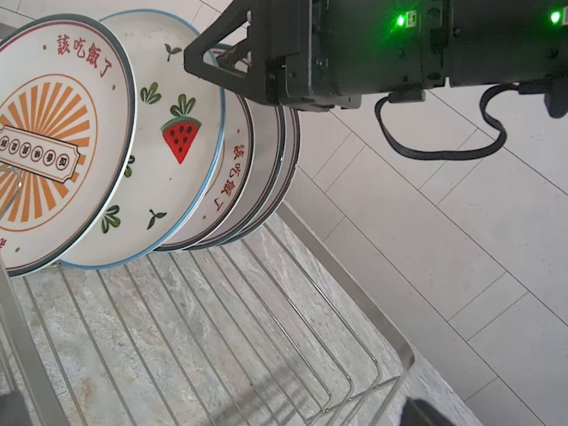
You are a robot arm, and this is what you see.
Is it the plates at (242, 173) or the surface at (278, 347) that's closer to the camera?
plates at (242, 173)

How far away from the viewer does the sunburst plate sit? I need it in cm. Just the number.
25.9

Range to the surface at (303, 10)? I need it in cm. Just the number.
19.7

